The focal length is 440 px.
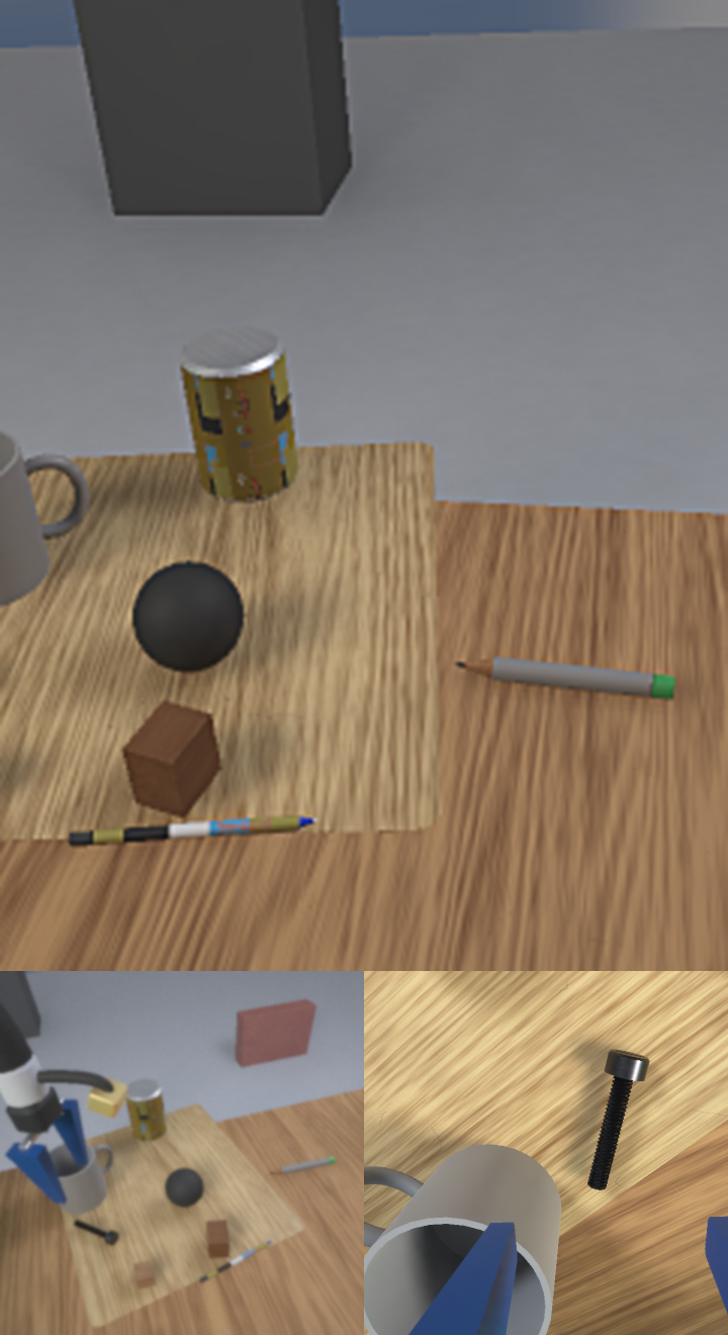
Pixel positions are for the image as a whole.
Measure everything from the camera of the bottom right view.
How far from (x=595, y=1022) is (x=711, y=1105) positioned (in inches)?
3.25

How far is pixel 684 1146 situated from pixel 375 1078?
0.185 m

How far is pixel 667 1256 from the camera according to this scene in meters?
0.288

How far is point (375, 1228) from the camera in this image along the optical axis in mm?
208

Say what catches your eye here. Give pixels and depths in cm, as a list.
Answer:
- mug (438, 1250): 28.2 cm
- bolt (616, 1111): 24.0 cm

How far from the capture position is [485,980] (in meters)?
0.239

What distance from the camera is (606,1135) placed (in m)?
0.245

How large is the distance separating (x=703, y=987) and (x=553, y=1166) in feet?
0.433

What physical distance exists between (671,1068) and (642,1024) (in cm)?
3.0

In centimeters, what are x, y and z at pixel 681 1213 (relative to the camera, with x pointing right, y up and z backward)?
(8.7, -3.9, -27.7)

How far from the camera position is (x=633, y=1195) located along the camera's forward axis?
0.275 metres

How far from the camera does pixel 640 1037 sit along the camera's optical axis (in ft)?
0.793

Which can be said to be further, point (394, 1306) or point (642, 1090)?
point (642, 1090)

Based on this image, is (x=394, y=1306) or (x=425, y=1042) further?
(x=425, y=1042)

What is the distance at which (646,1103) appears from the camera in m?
0.254

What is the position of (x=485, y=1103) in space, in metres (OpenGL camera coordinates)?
(-0.035, 0.029, -0.262)

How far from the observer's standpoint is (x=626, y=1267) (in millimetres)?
293
